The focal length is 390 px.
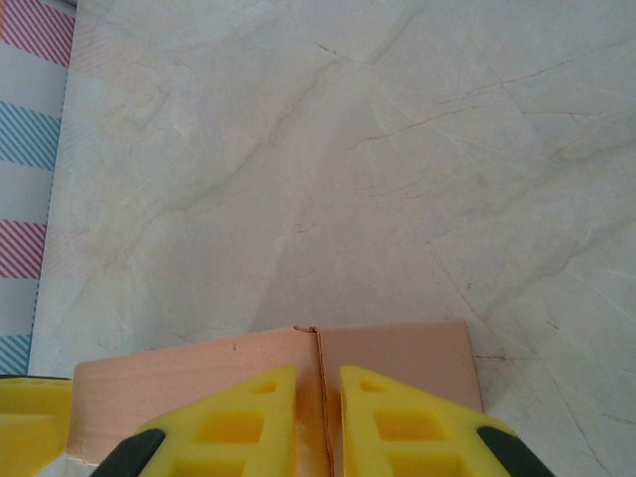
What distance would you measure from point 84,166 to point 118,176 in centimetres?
11.1

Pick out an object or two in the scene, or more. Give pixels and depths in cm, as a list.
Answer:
- box (398, 349): 12.1 cm

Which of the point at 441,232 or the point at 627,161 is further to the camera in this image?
the point at 441,232

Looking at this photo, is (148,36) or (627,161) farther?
(148,36)

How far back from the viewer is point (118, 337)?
382 millimetres

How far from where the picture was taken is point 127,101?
1.411 feet

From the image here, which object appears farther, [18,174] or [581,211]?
[18,174]

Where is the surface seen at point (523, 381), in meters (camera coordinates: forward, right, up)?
(0.152, 0.082, -0.055)

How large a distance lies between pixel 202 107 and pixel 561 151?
0.270 meters

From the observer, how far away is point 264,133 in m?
0.271

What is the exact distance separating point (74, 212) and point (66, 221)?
2.9 cm

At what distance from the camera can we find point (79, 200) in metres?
0.494

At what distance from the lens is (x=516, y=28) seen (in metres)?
0.168

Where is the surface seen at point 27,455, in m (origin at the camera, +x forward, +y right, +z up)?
(0.146, -0.108, -0.081)

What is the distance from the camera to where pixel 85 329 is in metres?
0.437

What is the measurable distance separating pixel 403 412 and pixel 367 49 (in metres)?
0.206

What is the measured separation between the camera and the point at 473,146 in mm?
175

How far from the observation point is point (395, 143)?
0.662 feet
